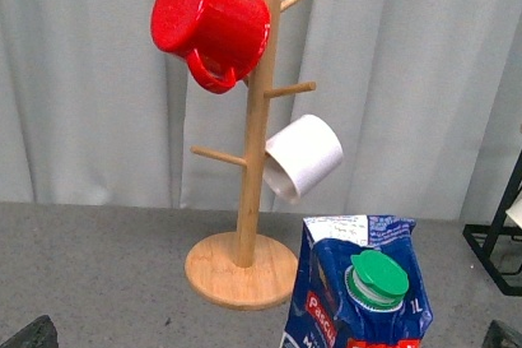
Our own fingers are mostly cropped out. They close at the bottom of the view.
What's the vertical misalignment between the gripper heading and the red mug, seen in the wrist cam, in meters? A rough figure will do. up 0.02
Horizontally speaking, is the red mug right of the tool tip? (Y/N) N
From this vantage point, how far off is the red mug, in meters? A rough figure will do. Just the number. 0.37
